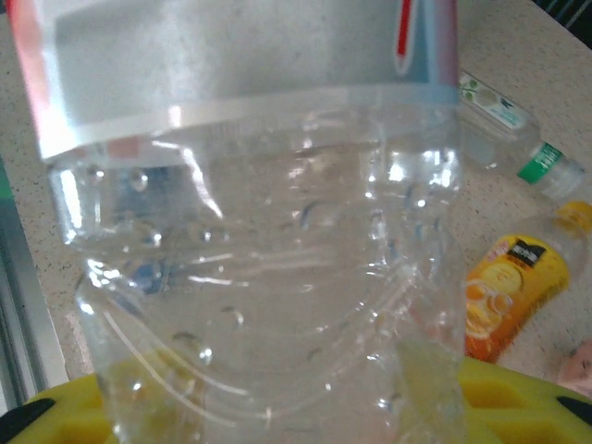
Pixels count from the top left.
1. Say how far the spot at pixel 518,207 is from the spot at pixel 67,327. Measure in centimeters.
Approximately 44.0 cm.
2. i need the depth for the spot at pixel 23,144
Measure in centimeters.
Roughly 37.1 cm.
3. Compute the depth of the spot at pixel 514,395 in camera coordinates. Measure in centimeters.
About 6.4 cm.
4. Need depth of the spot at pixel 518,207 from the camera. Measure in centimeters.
Depth: 37.2 cm.
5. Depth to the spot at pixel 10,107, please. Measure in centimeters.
Maybe 39.0 cm.
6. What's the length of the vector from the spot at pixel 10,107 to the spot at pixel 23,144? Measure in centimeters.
Around 5.6 cm, point to point.
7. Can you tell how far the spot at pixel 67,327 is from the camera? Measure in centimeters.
30.0 cm.
